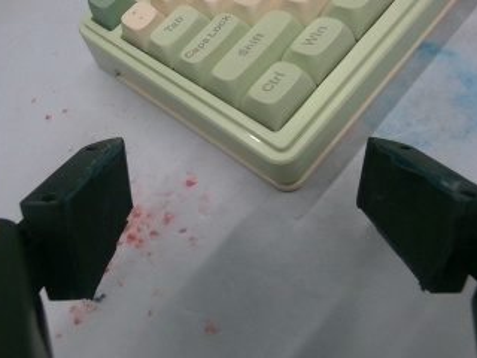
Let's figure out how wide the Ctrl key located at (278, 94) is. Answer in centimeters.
About 2.2 centimetres, judging by the image.
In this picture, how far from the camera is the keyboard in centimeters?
Roughly 11.5 centimetres.
